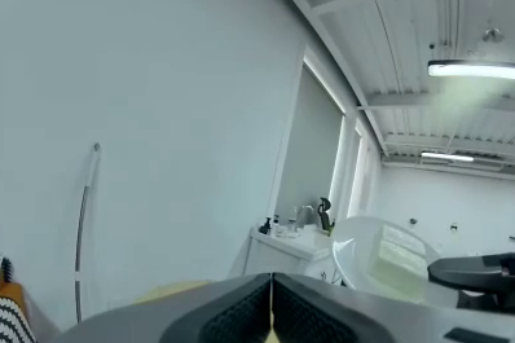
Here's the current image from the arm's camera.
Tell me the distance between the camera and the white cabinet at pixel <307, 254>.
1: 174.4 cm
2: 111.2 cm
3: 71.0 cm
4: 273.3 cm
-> 2
